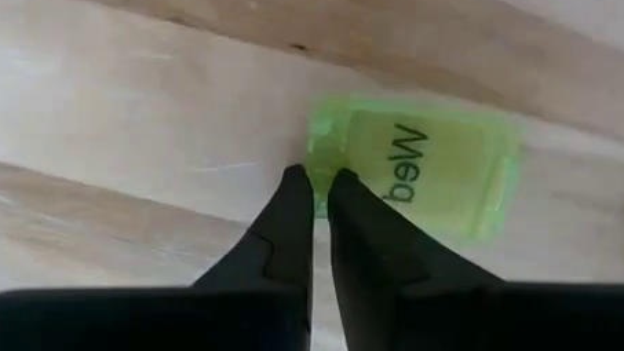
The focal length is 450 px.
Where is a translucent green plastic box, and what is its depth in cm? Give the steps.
Location: (431, 153)
Edges: (308, 149), (514, 183)
Apparent span = √((514 - 308)² + (183 - 149)²) = 209 px
Actual span ≈ 5.1 cm
Depth = focal length × actual span / apparent span = 450 × 5.1 / 209 = 11.0 cm
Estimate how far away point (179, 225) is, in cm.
11.5
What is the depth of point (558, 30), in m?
0.094
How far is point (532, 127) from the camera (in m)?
0.102
